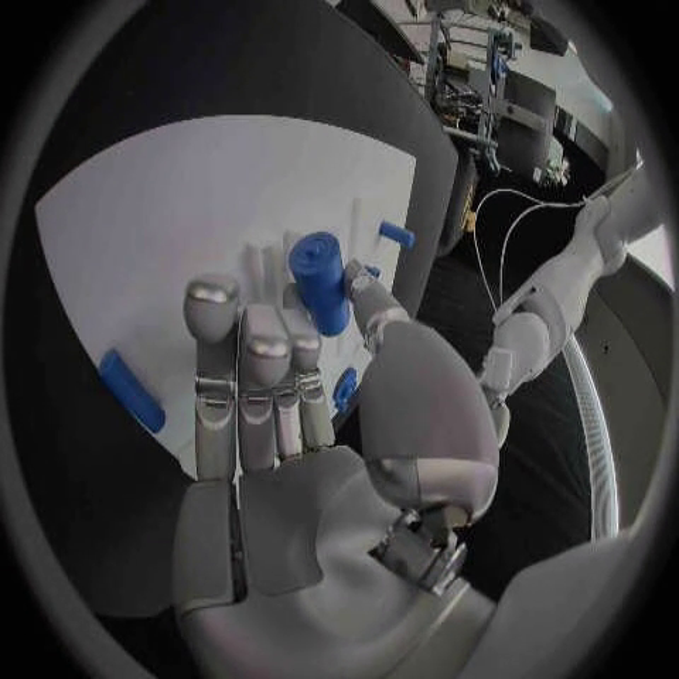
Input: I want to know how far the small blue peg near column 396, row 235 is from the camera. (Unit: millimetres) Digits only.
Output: 202
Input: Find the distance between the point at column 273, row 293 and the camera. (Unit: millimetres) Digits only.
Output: 143
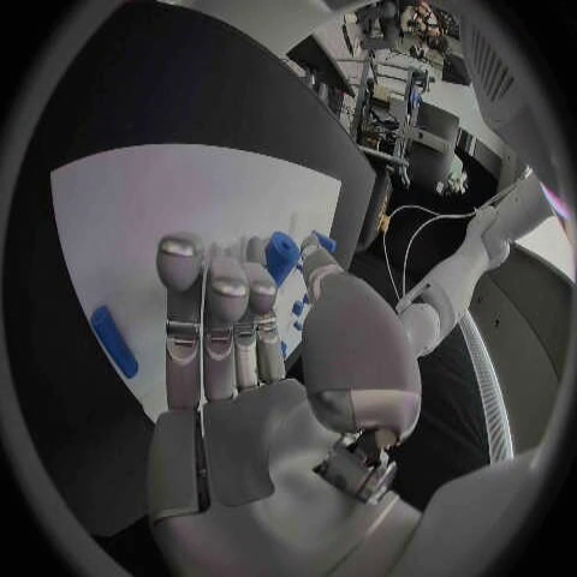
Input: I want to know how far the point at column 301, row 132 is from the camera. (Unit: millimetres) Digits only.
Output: 155
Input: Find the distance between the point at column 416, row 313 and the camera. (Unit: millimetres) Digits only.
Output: 246
